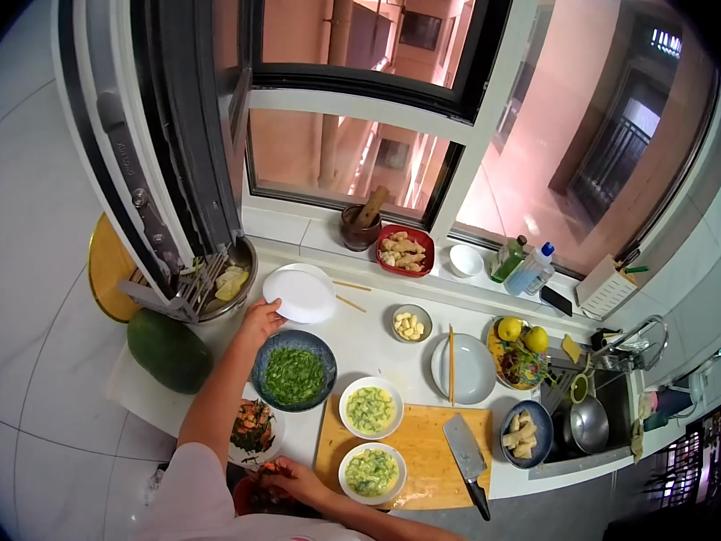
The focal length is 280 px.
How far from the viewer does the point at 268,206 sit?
86.1cm

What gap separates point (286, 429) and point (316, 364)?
0.570 ft

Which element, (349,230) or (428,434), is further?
(349,230)

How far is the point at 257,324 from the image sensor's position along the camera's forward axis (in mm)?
542

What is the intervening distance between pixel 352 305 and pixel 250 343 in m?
0.35

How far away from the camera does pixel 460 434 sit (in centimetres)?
58.4

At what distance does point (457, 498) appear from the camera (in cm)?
47.4

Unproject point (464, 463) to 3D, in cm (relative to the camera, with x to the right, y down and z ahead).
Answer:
(26.5, 47.4, 53.0)

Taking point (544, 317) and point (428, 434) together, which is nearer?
point (428, 434)

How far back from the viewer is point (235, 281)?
672 millimetres

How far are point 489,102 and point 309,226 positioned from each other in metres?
0.62

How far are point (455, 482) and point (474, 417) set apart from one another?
188 millimetres

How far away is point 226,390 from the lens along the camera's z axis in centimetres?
39.1

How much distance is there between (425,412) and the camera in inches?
24.06

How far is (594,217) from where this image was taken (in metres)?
1.29

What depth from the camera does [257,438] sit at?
1.693 ft

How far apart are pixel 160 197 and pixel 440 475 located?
2.388 ft

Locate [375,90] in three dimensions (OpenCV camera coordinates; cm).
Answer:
(3.8, -41.7, 54.1)

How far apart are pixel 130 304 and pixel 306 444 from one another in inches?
21.37

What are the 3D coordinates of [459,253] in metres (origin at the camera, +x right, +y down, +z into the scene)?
(0.297, -0.053, 0.793)
